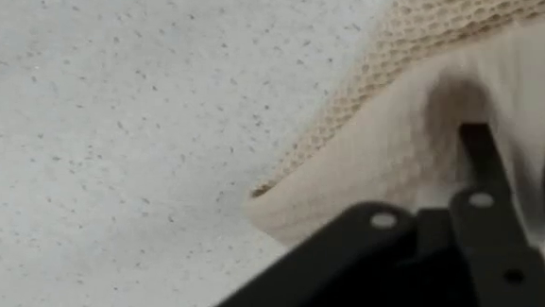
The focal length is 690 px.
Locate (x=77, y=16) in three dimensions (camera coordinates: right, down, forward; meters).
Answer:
(-0.077, -0.056, 0.293)

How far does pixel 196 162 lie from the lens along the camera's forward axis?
32.9 centimetres

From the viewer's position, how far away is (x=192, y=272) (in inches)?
15.00

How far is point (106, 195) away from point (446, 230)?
26.4 cm

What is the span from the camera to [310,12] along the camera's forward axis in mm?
261

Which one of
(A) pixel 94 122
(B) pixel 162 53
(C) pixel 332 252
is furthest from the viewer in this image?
(A) pixel 94 122

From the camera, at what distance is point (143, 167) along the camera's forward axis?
0.340m

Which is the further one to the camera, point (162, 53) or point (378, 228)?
point (162, 53)

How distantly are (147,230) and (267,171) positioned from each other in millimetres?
82

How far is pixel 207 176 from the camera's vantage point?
332 mm

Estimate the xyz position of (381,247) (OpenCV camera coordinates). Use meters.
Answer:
(0.018, 0.015, 0.111)

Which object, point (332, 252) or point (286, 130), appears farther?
point (286, 130)

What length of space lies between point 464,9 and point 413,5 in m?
0.018

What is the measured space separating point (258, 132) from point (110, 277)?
5.72 inches

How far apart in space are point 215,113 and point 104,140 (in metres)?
0.060

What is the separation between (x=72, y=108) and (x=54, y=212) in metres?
0.074

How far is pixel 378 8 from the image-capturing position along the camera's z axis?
0.251 meters

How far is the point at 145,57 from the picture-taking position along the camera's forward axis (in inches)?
11.70

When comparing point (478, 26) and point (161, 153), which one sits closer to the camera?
point (478, 26)

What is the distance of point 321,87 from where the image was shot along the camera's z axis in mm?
281

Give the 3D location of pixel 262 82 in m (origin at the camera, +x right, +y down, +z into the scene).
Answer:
(-0.004, -0.029, 0.288)

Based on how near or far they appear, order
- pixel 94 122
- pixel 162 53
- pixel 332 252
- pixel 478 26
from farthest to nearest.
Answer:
pixel 94 122, pixel 162 53, pixel 478 26, pixel 332 252

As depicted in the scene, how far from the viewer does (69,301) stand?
42.7 centimetres
